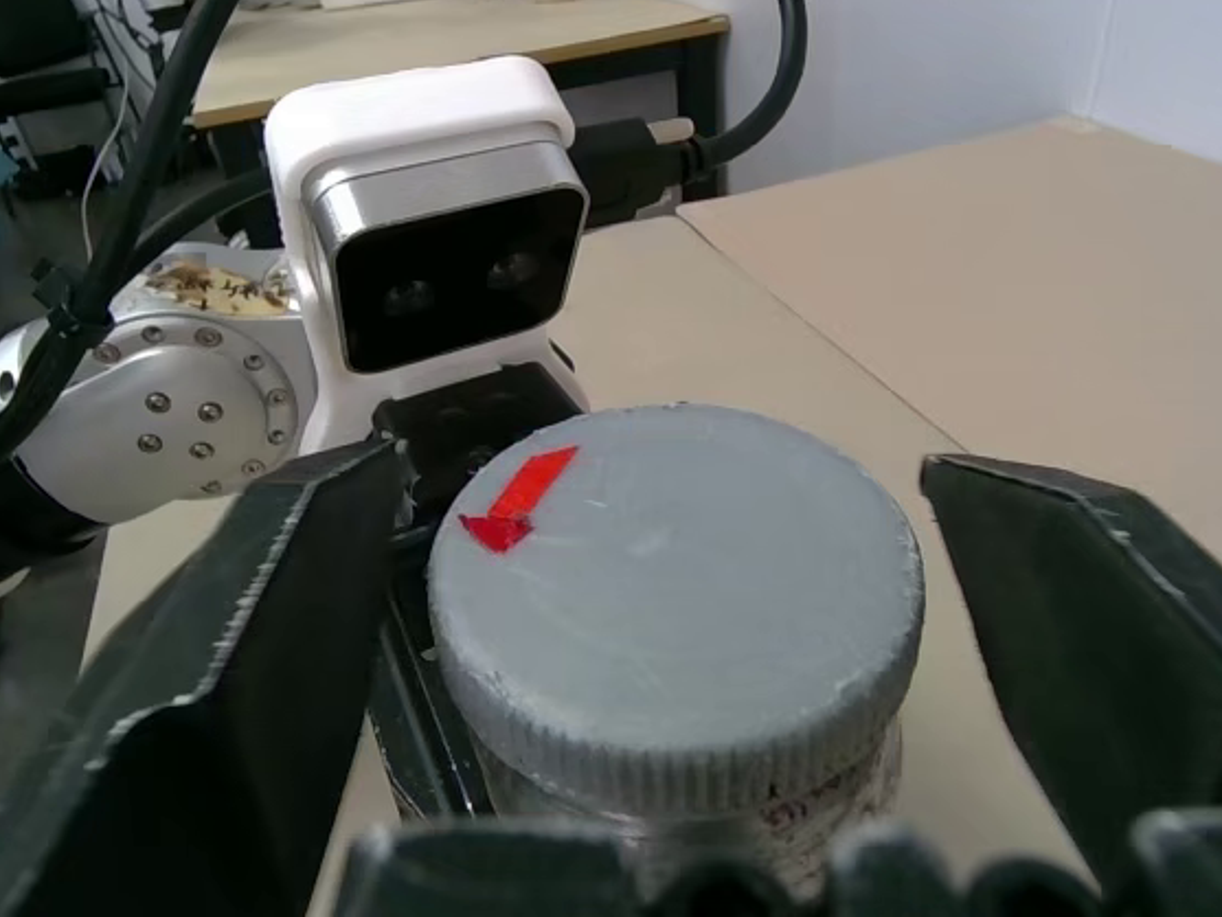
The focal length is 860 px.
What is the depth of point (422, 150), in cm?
13.0
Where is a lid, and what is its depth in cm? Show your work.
Position in the image: (689, 632)
Opposite edges: (436, 618), (922, 601)
Apparent span = √((922 - 436)² + (618 - 601)²) = 486 px
Actual span ≈ 4.8 cm
Depth = focal length × actual span / apparent span = 860 × 4.8 / 486 = 8.5 cm
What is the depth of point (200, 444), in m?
0.220
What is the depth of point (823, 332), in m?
0.530
